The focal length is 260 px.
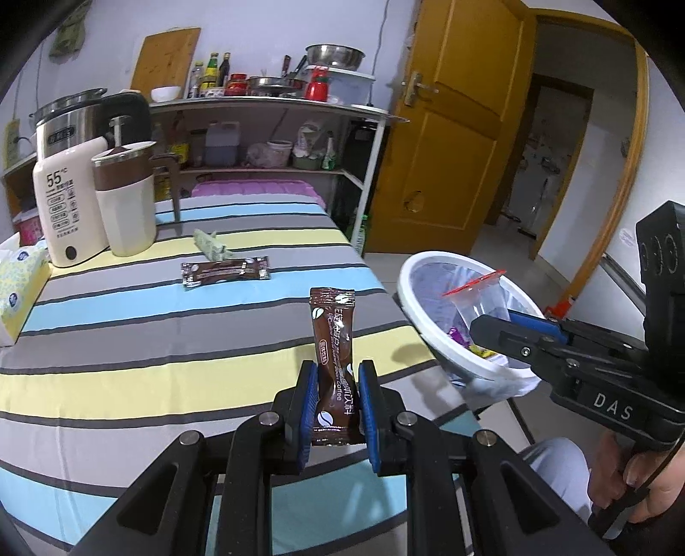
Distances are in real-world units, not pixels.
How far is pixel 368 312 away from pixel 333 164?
1144 mm

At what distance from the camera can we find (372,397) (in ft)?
0.297

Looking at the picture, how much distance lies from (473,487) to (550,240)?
9.067 feet

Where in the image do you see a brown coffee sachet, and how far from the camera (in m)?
[332,342], 0.130 m

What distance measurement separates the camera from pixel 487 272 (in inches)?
15.41

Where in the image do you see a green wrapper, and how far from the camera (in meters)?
(209,245), 0.270 meters

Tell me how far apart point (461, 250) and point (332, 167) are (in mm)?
996

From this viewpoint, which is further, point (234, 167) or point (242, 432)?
point (234, 167)

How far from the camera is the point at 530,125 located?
73.47 inches

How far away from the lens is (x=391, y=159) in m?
1.082

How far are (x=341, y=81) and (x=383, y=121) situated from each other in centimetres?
31.8

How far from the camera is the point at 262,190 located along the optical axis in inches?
39.44

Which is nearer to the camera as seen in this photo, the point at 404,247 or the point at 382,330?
the point at 382,330

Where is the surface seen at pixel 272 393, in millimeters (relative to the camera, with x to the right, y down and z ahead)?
(-47, 67, 175)

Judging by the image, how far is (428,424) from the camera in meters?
0.074

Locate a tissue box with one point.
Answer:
[16, 286]

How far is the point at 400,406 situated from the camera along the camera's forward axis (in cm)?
8.7

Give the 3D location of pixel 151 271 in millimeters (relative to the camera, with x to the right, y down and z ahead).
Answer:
(-215, -31, 245)

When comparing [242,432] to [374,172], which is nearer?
[242,432]

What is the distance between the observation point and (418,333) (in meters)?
0.262

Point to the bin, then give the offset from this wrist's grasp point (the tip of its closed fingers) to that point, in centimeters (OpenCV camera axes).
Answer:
[411,295], offset (8.1, -3.9, 15.8)

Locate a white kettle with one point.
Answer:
(64, 200)
